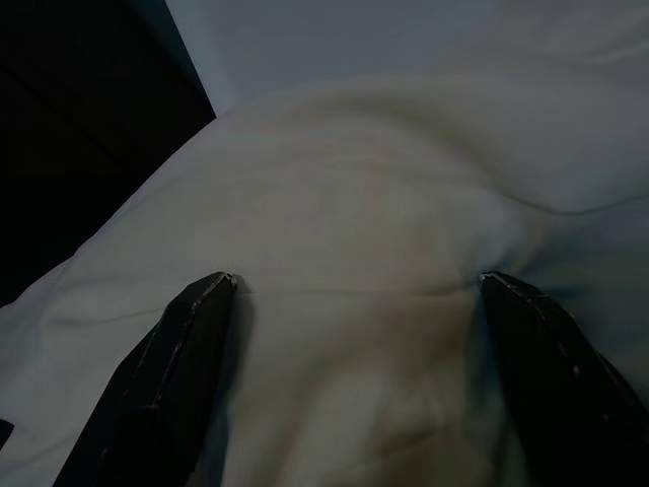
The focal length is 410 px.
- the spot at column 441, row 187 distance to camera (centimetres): 11.1
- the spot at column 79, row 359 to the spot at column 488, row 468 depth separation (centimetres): 2.8
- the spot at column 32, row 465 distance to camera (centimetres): 10.5
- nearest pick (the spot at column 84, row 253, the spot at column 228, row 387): spot at column 228, row 387
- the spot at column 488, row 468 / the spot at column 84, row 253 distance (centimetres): 13.0
